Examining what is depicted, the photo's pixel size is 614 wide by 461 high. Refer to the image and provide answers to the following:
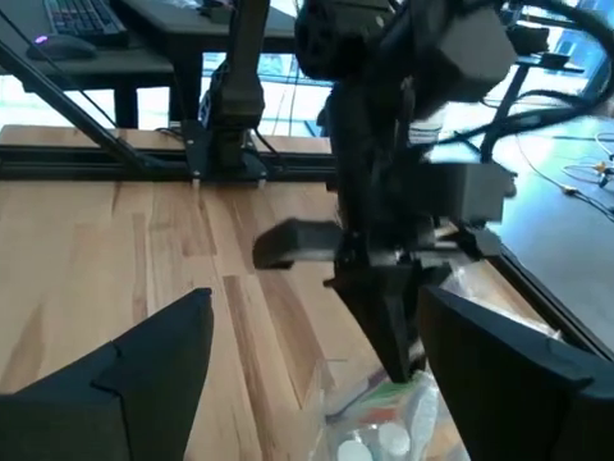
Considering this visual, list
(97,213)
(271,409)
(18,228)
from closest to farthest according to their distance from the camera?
(271,409) → (18,228) → (97,213)

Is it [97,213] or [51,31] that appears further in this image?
[51,31]

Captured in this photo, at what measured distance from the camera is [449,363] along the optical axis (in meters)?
0.092

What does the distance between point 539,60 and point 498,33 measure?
292.2cm

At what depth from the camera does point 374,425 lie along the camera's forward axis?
28.6cm

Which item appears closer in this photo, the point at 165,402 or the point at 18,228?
the point at 165,402

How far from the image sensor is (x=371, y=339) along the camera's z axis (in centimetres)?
28.0

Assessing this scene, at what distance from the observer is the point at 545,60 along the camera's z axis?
266.5cm

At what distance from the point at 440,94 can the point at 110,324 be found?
1.227ft

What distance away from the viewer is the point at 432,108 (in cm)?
24.2

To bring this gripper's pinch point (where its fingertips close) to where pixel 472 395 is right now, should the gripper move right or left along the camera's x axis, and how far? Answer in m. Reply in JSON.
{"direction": "right", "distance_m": 0.029}

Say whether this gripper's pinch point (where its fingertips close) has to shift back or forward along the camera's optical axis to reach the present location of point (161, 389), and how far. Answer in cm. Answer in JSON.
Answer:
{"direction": "back", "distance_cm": 3.9}

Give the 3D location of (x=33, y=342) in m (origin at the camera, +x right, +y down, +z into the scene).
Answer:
(-0.262, 0.107, 0.380)

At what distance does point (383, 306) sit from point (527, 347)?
7.58 inches

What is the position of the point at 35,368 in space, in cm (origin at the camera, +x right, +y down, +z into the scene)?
(-24.8, 12.5, 36.1)

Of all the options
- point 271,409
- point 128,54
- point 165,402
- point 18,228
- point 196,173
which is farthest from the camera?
point 128,54

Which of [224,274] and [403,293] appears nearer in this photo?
[403,293]

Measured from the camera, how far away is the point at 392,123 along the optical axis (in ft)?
0.874

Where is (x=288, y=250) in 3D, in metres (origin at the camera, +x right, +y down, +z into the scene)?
(-0.010, 0.011, 0.223)

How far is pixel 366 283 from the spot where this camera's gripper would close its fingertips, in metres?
0.160

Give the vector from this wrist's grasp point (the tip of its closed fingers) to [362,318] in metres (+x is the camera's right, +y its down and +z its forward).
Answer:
(0.033, 0.040, 0.172)

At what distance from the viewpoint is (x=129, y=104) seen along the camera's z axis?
0.913 meters

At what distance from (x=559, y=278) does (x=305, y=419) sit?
2.272 m

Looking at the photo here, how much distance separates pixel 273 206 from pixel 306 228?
43.1 cm

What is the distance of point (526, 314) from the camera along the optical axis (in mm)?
566

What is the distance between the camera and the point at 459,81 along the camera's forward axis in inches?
8.78

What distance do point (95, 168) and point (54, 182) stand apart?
0.198ft
